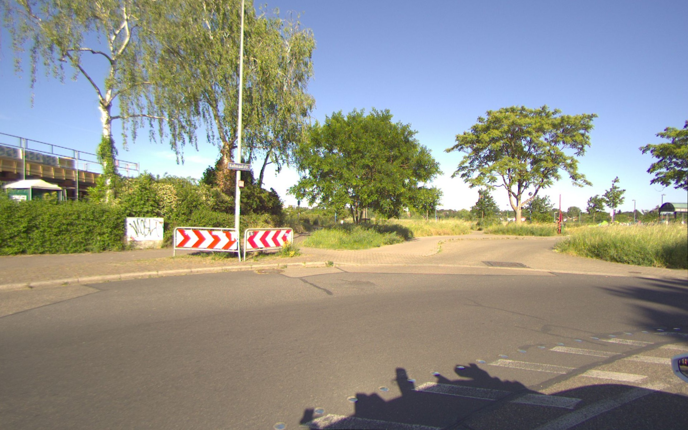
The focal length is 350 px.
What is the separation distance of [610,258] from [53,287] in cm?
1757

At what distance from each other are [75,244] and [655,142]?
47.7 m

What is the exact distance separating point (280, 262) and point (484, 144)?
30831 millimetres

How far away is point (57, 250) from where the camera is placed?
10.6 m

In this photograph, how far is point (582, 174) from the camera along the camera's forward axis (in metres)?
31.2

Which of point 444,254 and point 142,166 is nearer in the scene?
point 444,254

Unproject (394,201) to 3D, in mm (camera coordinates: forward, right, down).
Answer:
(17428, 2369, -758)

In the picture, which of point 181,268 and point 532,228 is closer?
point 181,268

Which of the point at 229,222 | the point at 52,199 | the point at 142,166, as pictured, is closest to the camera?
the point at 52,199

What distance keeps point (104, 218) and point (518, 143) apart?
32308mm

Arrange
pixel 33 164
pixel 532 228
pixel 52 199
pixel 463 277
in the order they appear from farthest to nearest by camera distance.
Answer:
1. pixel 532 228
2. pixel 33 164
3. pixel 52 199
4. pixel 463 277

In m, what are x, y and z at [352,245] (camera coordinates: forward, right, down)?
(14.80, 0.24, 1.15)

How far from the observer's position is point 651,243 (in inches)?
516

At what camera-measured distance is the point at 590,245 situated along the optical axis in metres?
16.6

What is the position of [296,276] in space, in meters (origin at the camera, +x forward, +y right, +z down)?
(8.00, -1.15, 1.29)

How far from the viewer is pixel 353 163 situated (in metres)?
17.2

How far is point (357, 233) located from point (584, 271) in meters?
8.94

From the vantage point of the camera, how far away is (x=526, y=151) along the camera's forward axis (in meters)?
33.4

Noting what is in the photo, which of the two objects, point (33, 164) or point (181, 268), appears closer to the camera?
point (181, 268)

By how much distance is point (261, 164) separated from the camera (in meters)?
24.9

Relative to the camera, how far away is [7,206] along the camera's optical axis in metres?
10.1

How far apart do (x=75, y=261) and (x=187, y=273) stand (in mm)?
3245

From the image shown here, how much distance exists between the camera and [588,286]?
7700 mm
